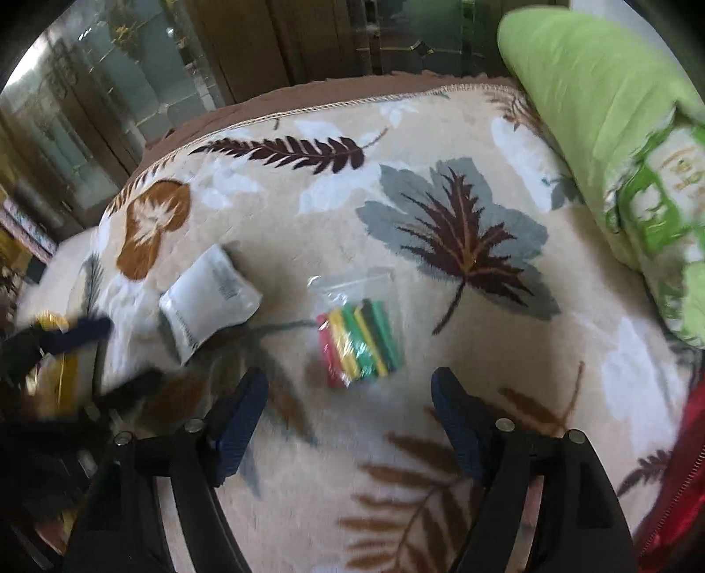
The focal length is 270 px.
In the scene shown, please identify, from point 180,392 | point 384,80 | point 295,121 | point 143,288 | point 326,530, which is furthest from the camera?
point 384,80

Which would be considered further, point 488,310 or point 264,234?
point 264,234

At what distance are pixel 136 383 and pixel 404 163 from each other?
241mm

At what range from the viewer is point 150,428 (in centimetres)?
13.7

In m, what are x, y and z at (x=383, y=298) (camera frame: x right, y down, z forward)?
(0.020, 0.000, 0.159)

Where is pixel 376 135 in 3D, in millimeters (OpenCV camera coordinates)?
(26, -158, 228)

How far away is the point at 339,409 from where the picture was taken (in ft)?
0.444

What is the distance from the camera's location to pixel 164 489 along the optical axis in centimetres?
11.9

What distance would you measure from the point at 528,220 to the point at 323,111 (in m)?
0.252

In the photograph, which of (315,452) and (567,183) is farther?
(567,183)

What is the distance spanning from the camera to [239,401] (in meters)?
0.089

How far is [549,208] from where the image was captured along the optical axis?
16.1 centimetres

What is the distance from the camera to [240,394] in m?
0.094

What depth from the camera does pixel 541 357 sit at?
0.420 feet

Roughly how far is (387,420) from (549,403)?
9.5cm

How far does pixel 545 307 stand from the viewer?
0.139 metres

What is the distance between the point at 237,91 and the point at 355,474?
0.900 m
